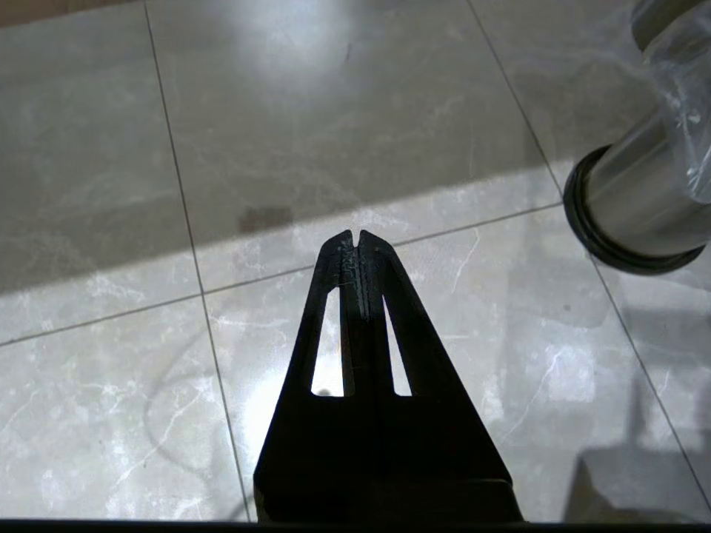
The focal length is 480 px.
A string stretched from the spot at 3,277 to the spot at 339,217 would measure 54.1 cm.
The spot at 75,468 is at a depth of 63.3 cm.
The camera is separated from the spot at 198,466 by 64.6 cm.
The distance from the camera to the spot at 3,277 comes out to 71.2 cm.
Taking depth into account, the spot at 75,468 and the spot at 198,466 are 17.2 cm apart.
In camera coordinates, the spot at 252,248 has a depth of 76.6 cm.
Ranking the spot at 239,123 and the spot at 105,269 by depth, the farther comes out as the spot at 239,123.
